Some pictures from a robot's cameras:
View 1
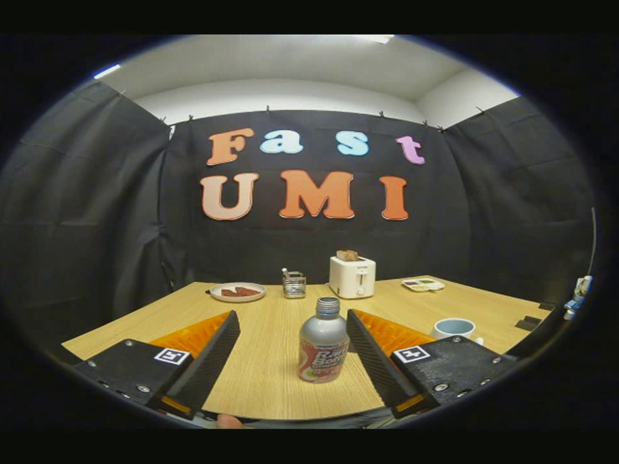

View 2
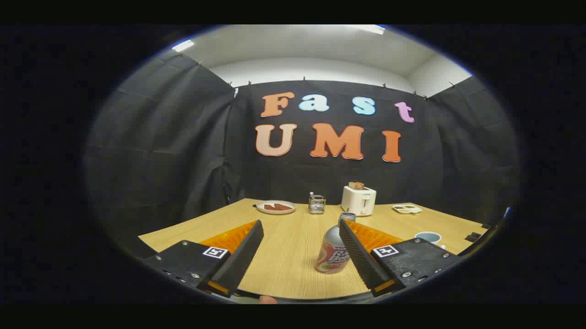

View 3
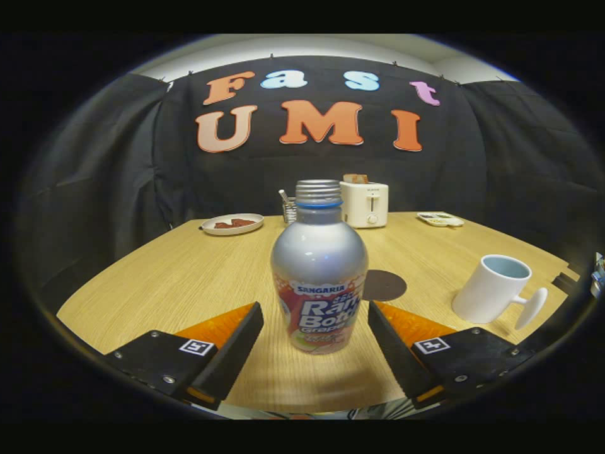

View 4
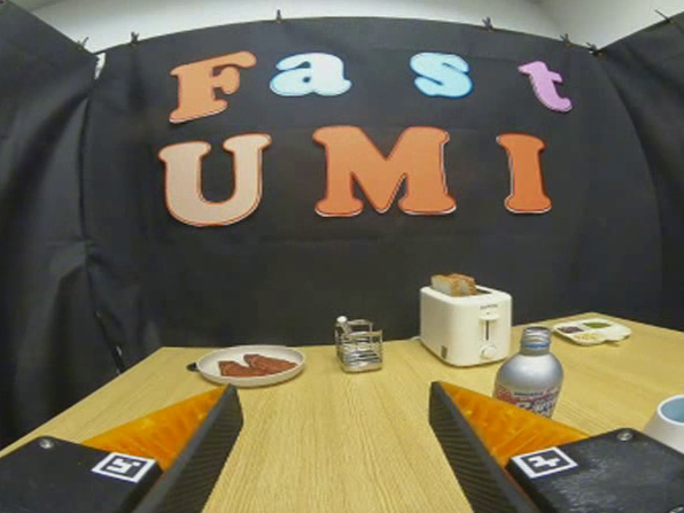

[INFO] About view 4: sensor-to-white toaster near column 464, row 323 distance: 58.5cm
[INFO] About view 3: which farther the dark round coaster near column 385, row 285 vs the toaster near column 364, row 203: The toaster
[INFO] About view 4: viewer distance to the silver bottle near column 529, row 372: 29.2cm
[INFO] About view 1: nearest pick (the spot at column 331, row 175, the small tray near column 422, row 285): The small tray near column 422, row 285
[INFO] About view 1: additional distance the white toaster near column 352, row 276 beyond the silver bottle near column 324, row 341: 41.7cm
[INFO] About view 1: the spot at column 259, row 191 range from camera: 88.7cm
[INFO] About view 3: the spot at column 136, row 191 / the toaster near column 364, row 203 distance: 91.0cm
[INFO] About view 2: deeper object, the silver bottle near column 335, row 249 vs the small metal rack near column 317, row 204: The small metal rack
